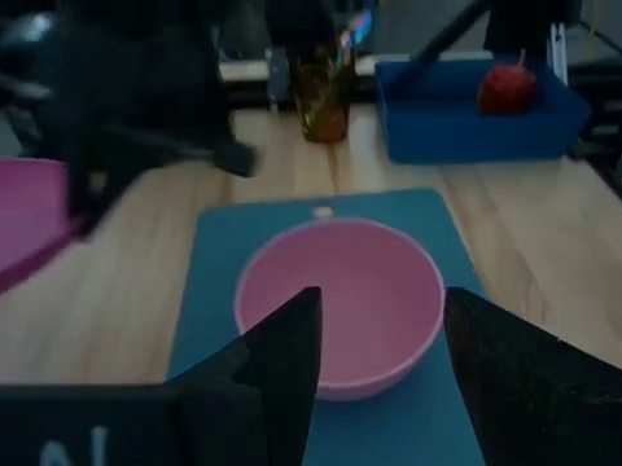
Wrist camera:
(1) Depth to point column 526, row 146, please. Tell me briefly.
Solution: Its depth is about 513 millimeters.
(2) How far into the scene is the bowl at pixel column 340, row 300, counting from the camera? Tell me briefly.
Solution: The bowl at pixel column 340, row 300 sits about 355 millimeters away.
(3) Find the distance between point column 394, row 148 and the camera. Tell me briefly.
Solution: It's 525 millimeters away.
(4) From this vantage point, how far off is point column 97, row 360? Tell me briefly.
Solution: Somewhere near 365 millimeters.
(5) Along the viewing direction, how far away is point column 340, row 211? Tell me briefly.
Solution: Estimated at 476 millimeters.
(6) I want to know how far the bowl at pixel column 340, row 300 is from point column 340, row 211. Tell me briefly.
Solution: The distance is about 147 millimeters.
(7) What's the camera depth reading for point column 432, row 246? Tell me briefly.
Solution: 427 millimeters from the camera.
